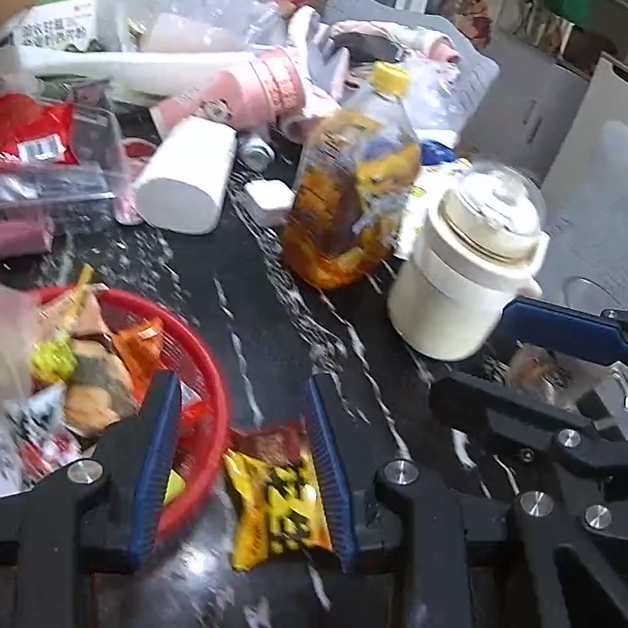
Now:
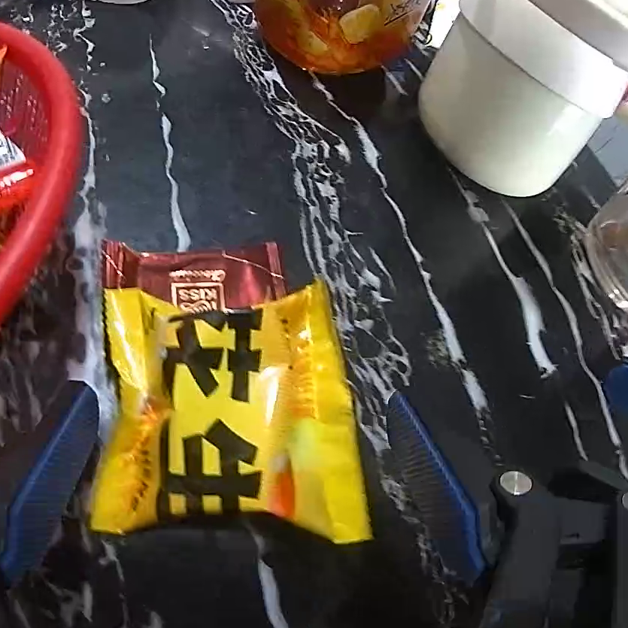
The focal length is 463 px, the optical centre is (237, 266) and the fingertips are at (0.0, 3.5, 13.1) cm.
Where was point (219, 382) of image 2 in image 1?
[289, 492]
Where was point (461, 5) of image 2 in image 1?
[412, 248]
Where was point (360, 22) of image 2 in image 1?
[350, 260]
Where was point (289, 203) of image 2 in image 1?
[311, 386]
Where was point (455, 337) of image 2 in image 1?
[408, 453]
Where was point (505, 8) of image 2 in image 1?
[435, 261]
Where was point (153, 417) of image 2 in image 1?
[256, 512]
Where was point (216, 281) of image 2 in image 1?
[278, 441]
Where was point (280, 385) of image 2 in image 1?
[317, 487]
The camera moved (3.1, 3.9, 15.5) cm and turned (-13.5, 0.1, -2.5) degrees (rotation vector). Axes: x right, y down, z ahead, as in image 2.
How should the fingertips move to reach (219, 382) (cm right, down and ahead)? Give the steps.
Same point in image 1: (289, 492)
Lens distortion: too large to triangulate
Depth by eye ≈ 11.6 cm
Right of the camera = (x - centre x) · depth / focal length = (219 - 237) · 11.6 / 463 = -0.5 cm
Down from the camera = (y - centre y) · depth / focal length = (382 - 266) · 11.6 / 463 = 2.9 cm
Offset = (right, down, depth) - fingertips = (-0.5, 2.9, 11.6) - (0.0, 3.5, 13.1) = (-0.5, -0.6, -1.5) cm
Would the fingertips close on that exact spot? yes
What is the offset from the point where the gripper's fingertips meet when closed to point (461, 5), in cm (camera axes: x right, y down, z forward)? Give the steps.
Same point in image 1: (412, 248)
Lens distortion: too large to triangulate
Depth by eye ≈ 18.2 cm
Right of the camera ≈ 11.0 cm
Down from the camera ≈ -12.9 cm
Offset = (right, down, depth) - fingertips = (11.0, -12.9, 18.2) - (0.0, 3.5, 13.1) = (11.0, -16.4, 5.1) cm
Would the fingertips close on that exact spot? no
